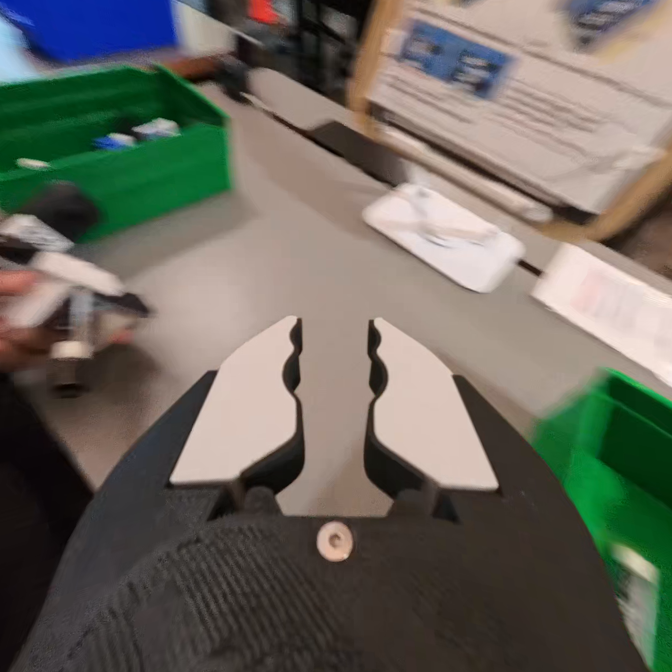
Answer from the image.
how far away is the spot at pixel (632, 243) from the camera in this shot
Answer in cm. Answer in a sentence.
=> Looking through the camera, the spot at pixel (632, 243) is about 175.4 centimeters away.
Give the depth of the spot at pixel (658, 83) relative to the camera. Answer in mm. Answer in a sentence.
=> The depth of the spot at pixel (658, 83) is 241 millimeters.
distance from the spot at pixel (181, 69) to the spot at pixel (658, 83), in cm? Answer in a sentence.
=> The Euclidean distance from the spot at pixel (181, 69) to the spot at pixel (658, 83) measures 81.1 centimeters.
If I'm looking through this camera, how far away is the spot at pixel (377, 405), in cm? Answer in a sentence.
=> The depth of the spot at pixel (377, 405) is 8.3 centimeters.
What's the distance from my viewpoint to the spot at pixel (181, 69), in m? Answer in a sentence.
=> The estimated depth of the spot at pixel (181, 69) from the camera is 0.644 meters.
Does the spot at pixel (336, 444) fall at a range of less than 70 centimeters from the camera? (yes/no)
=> yes
